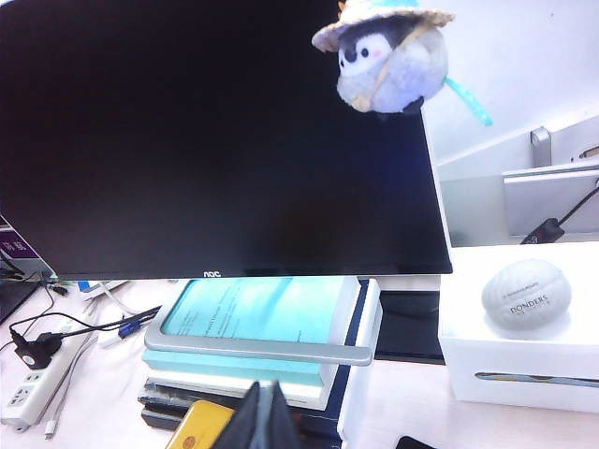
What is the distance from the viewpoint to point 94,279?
576 millimetres

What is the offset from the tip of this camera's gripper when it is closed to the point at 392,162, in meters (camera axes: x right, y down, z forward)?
(0.075, -0.083, 0.227)

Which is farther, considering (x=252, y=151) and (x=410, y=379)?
(x=410, y=379)

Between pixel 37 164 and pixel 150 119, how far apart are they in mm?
167

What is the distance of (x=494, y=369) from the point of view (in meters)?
0.417

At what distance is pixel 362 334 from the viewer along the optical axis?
53.1 centimetres

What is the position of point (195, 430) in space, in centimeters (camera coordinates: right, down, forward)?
(-10.4, 19.7, 40.5)

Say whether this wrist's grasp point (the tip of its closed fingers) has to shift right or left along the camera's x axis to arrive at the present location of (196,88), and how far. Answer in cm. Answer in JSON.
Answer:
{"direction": "left", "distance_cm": 7.4}

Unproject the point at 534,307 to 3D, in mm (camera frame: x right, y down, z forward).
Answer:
(198, 72, 368)

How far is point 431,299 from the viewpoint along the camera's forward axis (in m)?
0.592

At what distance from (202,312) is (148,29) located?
0.385 m

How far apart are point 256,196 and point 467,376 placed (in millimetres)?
283

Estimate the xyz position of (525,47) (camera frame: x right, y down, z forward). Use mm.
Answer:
(251, -201, 487)

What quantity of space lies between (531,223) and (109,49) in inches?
18.48

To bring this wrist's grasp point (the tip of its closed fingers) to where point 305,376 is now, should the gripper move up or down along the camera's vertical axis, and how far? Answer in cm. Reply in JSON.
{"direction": "down", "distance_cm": 13.0}

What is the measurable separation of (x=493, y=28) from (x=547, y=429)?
0.431 m

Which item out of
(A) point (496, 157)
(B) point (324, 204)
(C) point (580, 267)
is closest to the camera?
(B) point (324, 204)

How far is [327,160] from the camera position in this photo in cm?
33.7

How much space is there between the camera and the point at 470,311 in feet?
1.371

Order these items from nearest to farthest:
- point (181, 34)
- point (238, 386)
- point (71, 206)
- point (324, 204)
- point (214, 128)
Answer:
point (181, 34), point (214, 128), point (324, 204), point (71, 206), point (238, 386)

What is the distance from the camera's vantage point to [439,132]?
55.8cm

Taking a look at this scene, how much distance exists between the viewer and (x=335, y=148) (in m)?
0.327

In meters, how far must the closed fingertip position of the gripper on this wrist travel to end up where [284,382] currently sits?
0.412

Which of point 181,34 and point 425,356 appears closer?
point 181,34

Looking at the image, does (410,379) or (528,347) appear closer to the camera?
(528,347)

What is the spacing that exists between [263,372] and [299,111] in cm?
31.1

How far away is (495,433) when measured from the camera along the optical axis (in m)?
0.441
